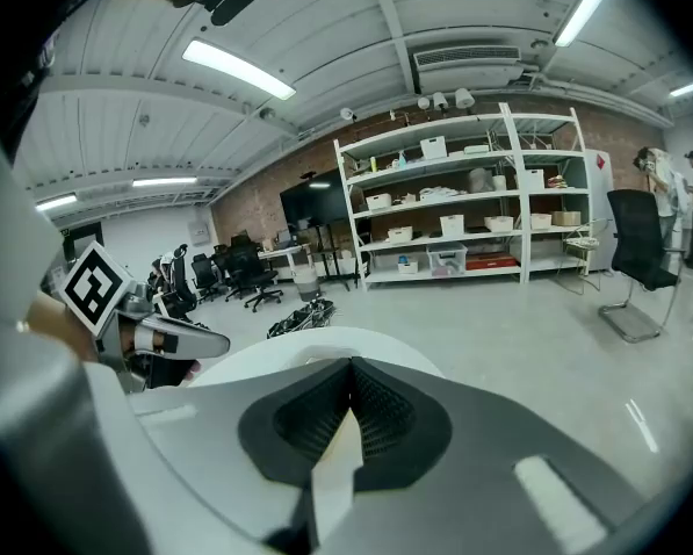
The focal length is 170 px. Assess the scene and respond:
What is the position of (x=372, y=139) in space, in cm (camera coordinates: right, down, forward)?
(29.7, -162.7, 171.7)

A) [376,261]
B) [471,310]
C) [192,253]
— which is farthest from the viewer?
[192,253]

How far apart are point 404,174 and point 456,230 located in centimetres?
97.1

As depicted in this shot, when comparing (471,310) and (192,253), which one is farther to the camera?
(192,253)

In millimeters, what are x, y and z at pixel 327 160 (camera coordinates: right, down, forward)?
(-324, -1964, 2595)

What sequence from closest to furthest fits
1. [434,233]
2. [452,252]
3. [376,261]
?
[452,252] < [434,233] < [376,261]

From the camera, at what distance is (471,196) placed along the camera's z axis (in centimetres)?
152.1

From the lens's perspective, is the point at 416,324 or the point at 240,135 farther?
the point at 240,135

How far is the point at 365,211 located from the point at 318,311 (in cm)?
130.6

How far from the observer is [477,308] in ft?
4.779

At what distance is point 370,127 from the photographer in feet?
7.077

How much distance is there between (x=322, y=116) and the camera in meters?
2.325

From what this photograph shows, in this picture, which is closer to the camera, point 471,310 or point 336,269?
point 471,310

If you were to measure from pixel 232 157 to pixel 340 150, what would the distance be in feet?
8.520

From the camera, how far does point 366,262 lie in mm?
2824

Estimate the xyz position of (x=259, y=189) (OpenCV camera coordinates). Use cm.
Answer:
(-190.1, -187.6, 331.4)

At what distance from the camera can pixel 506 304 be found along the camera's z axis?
1334mm

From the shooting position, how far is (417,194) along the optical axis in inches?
88.47

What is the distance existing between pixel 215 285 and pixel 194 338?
5.114 metres

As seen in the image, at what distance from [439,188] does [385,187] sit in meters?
0.840

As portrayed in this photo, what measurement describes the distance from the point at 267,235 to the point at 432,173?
337.9cm

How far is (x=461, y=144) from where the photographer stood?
173.9cm

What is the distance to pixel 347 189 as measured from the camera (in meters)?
2.055
